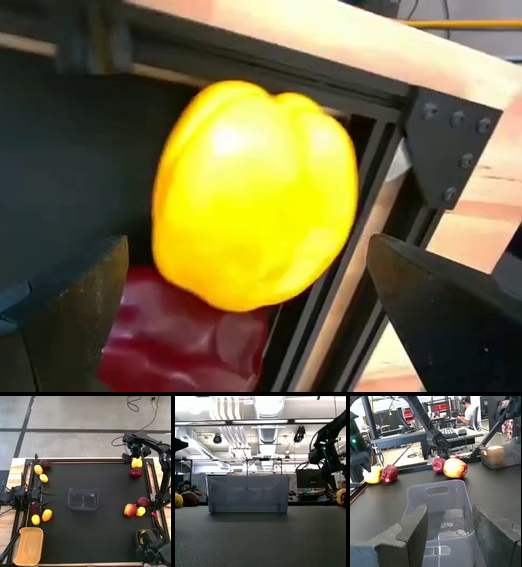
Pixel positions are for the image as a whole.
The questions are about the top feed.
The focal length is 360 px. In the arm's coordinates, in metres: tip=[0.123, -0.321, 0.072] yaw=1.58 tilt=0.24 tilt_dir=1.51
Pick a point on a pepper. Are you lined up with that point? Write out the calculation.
Pepper: pixel (251, 196)
Going straight down, the gripper lands at: (227, 208)
Error right in the image ~ 0.011 m
Error up in the image ~ 0.004 m
Image right, in the arm's axes = (cos(yaw), sin(yaw)) = (cos(1.58), sin(1.58)) = (-0.009, 1.000)
Image up, in the arm's axes = (-sin(yaw), cos(yaw)) = (-1.000, -0.009)
Move = error right * image right + error up * image up = 0.011 * (-0.009, 1.000) + 0.004 * (-1.000, -0.009) = (-0.004, 0.011) m
Target = tip + move = (0.123, -0.321) + (-0.004, 0.011) = (0.119, -0.310) m
Length of the move = sqrt((-0.004)**2 + 0.011**2) = 0.012 m
Lined up (within 0.02 m)? 0.012 < 0.02, so yes
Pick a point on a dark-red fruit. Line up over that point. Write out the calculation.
Dark-red fruit: pixel (181, 325)
Going straight down, the gripper lands at: (227, 208)
Error right in the image ~ -0.021 m
Error up in the image ~ -0.059 m
Image right, in the arm's axes = (cos(yaw), sin(yaw)) = (cos(1.58), sin(1.58)) = (-0.009, 1.000)
Image up, in the arm's axes = (-sin(yaw), cos(yaw)) = (-1.000, -0.009)
Move = error right * image right + error up * image up = -0.021 * (-0.009, 1.000) + (-0.059) * (-1.000, -0.009) = (0.059, -0.020) m
Target = tip + move = (0.123, -0.321) + (0.059, -0.020) = (0.182, -0.341) m
Length of the move = sqrt(0.059**2 + (-0.020)**2) = 0.062 m
Lined up already (within 0.02 m)? 0.062 >= 0.02, so no
